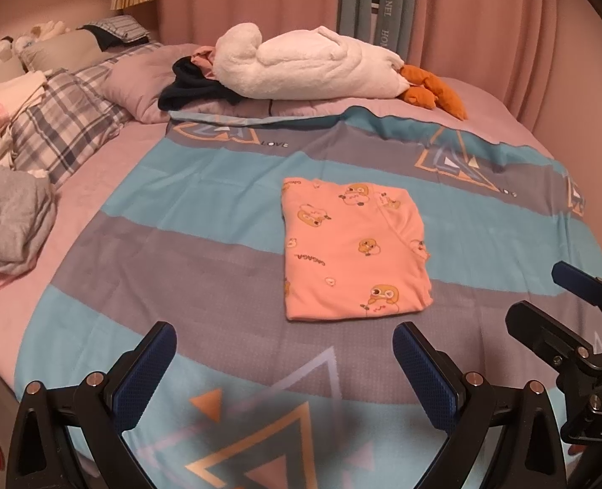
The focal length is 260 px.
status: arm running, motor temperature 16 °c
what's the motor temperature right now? the motor temperature is 16 °c.
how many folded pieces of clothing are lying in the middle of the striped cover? just one
Give me the range from the camera to the folded pink garment @ (352, 251). Answer in mm. approximately 305 millimetres
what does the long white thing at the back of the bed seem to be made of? soft, fluffy fabric
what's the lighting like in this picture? indoor light with a warm, pinkish tint
What's the camera depth reading for the spot at (261, 344)? Answer in mm. approximately 245 millimetres
